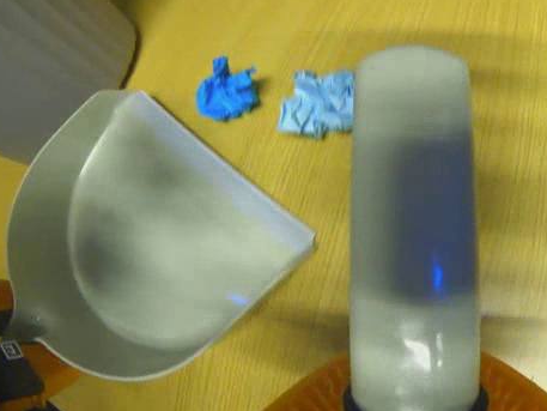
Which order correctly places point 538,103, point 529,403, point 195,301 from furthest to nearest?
point 195,301 → point 538,103 → point 529,403

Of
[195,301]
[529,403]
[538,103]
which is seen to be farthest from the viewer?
[195,301]

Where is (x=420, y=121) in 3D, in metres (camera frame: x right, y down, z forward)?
(0.034, -0.023, 0.085)

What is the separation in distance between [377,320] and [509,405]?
49mm

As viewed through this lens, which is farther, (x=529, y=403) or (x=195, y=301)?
(x=195, y=301)

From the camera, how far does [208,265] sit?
223 mm

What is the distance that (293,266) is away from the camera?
7.82 inches

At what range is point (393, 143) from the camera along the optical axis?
0.285 ft

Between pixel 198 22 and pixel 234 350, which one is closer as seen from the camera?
pixel 234 350

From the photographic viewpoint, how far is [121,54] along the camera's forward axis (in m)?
0.286

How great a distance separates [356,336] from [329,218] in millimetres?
109

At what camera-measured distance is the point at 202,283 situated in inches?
8.77

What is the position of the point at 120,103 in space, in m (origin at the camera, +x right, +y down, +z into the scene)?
(-0.133, -0.090, 0.289)

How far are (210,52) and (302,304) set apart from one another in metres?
0.215

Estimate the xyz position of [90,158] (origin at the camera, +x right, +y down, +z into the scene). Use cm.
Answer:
(-16.1, -4.2, 29.8)

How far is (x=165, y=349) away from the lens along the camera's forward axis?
0.222 meters

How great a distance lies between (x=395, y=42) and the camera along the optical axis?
209 mm

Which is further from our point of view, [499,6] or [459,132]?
[499,6]

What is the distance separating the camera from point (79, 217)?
28.6cm

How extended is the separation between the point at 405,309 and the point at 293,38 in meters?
0.224

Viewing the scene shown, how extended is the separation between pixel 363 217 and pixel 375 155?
0.70 inches

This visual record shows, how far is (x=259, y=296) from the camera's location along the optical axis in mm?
200

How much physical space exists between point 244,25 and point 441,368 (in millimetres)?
282
